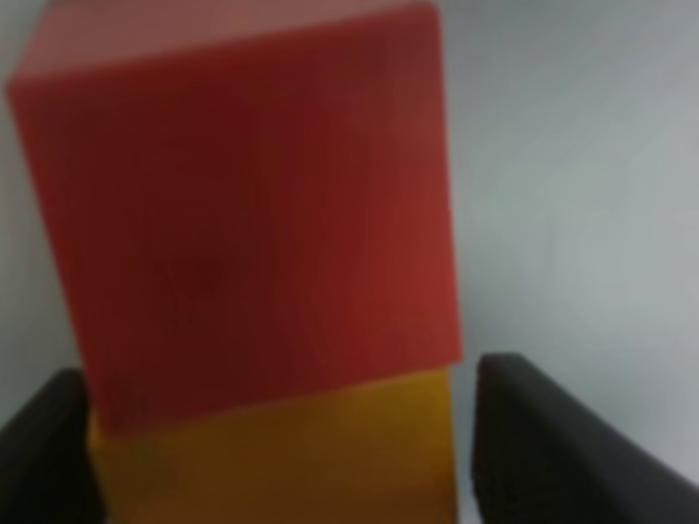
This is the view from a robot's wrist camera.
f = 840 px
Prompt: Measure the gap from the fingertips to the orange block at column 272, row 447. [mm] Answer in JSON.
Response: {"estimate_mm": 15}

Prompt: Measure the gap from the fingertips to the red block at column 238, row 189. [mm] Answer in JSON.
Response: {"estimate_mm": 46}

